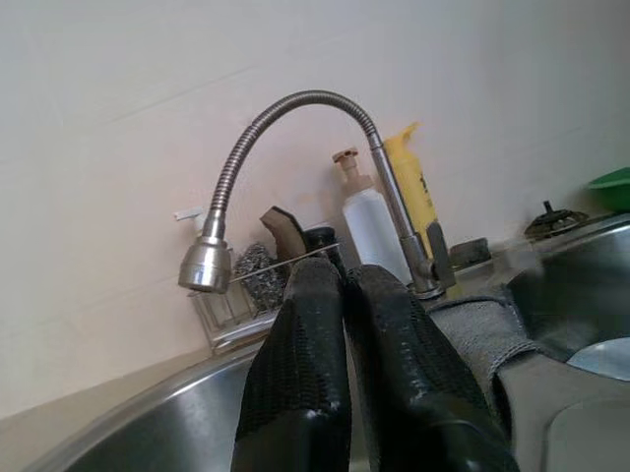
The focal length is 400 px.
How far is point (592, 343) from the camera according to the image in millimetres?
462

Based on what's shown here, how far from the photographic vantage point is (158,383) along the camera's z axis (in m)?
0.470

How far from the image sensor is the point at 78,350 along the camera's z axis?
58.8cm

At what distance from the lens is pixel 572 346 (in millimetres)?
460

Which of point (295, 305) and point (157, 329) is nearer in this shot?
point (295, 305)

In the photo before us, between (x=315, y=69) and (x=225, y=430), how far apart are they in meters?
0.491

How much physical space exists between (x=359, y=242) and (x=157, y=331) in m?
0.323

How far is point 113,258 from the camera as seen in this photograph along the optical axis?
0.581 metres

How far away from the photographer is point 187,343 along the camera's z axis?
58.7 cm

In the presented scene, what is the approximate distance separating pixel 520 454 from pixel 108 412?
418 millimetres

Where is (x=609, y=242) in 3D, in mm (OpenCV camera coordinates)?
(344, 8, 470)

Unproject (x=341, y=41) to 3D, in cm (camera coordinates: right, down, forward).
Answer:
(3.4, -28.3, 58.4)

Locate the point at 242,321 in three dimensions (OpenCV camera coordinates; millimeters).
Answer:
(-99, 113, 531)

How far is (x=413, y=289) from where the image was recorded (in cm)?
48.8

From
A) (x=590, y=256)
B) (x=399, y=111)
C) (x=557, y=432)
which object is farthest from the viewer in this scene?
(x=399, y=111)

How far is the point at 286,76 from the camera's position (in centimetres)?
58.4

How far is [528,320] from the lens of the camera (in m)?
0.441

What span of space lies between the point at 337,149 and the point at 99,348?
0.453 metres

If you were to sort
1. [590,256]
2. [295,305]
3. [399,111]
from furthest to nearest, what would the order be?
[399,111], [590,256], [295,305]

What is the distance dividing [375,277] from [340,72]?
556 millimetres

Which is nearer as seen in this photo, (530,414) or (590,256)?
(530,414)

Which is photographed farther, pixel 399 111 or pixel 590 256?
pixel 399 111

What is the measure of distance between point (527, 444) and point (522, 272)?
29.8cm
